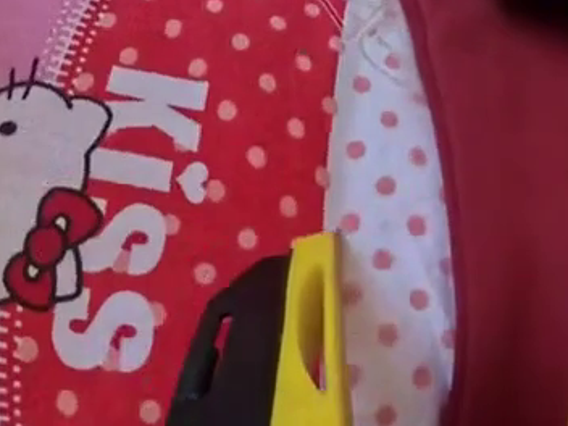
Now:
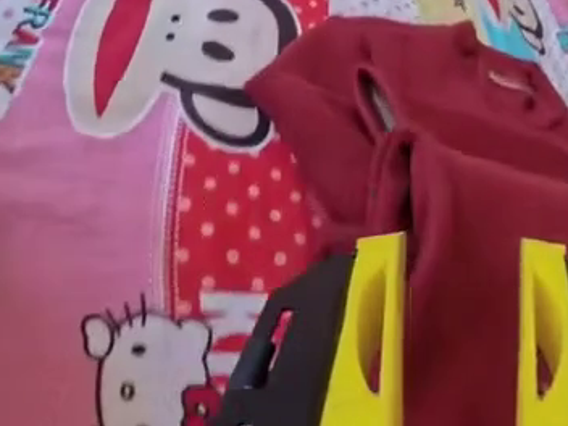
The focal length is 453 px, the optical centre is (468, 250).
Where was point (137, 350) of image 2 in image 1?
[6, 130]
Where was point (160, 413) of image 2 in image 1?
[4, 219]
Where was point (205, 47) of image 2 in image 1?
out of view
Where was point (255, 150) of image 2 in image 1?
out of view
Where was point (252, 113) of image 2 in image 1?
out of view
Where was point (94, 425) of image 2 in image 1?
out of view
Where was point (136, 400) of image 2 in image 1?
out of view
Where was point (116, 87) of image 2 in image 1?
out of view
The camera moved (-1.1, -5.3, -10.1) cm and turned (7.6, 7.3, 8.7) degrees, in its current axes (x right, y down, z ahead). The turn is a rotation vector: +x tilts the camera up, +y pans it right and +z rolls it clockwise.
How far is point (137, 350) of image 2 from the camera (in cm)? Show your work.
In image 1: (6, 130)
Lens distortion: too large to triangulate
Depth ≈ 18.5 cm
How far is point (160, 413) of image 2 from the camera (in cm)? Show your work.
In image 1: (4, 219)
Lens distortion: too large to triangulate
Depth ≈ 18.0 cm
